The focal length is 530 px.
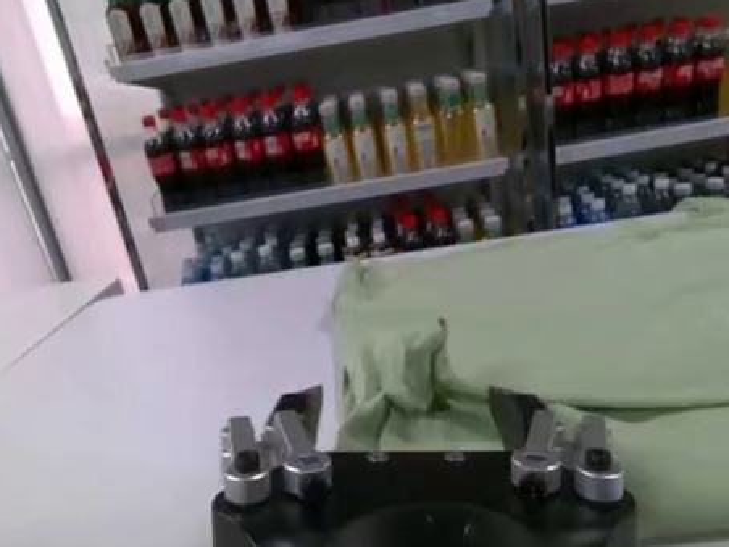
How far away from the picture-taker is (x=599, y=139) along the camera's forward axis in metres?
1.256

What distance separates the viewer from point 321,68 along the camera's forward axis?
151.6 cm

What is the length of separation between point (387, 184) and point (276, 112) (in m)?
0.320

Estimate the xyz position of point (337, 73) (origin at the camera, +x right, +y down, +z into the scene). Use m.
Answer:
(-0.076, -0.572, 1.525)

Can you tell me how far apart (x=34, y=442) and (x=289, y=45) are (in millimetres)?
1091

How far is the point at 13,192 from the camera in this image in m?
1.966

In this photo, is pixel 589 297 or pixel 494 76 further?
pixel 494 76

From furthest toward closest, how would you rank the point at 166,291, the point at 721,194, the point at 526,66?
the point at 721,194 → the point at 526,66 → the point at 166,291

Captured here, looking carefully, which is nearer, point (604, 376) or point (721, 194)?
point (604, 376)

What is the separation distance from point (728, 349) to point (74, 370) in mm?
442

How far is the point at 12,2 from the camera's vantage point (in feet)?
5.979

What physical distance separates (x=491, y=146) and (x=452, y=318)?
989 millimetres

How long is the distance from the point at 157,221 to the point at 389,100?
0.651m

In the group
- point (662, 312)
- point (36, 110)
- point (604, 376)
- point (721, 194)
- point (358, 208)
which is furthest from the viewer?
point (36, 110)

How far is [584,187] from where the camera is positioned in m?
1.438

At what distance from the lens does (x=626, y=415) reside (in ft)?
0.851

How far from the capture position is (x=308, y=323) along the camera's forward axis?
414 millimetres

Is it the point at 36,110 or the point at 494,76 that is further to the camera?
the point at 36,110

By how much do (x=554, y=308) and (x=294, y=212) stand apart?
1.267m

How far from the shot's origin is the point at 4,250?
2.006 metres

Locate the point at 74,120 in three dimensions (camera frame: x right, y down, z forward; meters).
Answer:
(-1.050, -0.555, 1.935)

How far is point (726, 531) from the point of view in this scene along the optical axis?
191 mm

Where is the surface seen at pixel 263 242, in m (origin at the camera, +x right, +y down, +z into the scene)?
(-0.287, -0.087, 1.527)
